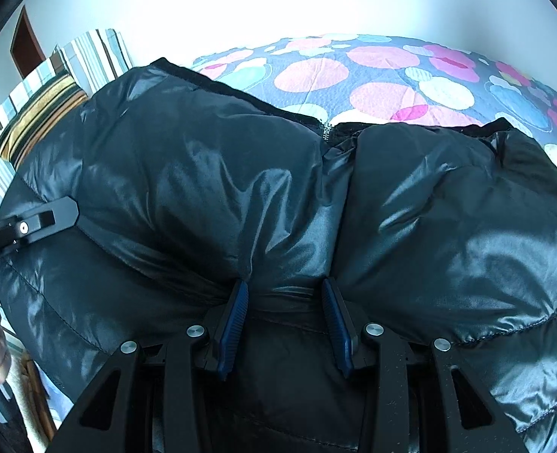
The point at (336, 227) or the point at (351, 149), which one's closer?
Answer: The point at (336, 227)
Quick one: depth of the point at (364, 119)?
Answer: 24.8 cm
What distance separates the point at (270, 147) from the camera?
Answer: 13.4 cm
How far away does the point at (240, 293) sit from the point where this was shot?
Answer: 10.5 cm
Measure the point at (270, 147) to the point at (300, 44), straight line.
Answer: 54.8 cm
So how far away from us is the point at (300, 44) in this picture?
Answer: 47.1 cm
Give me the depth of the point at (363, 289).
Answer: 11.4 cm
